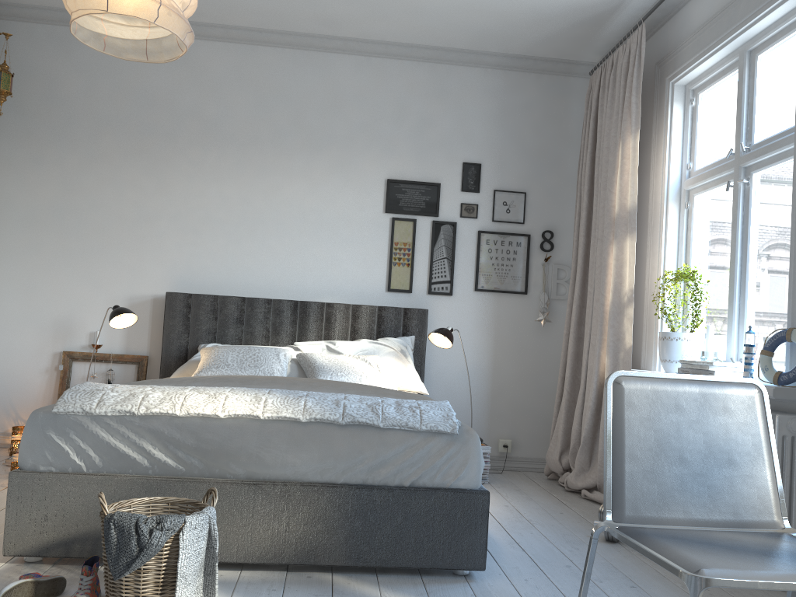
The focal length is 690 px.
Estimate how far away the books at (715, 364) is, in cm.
311.4
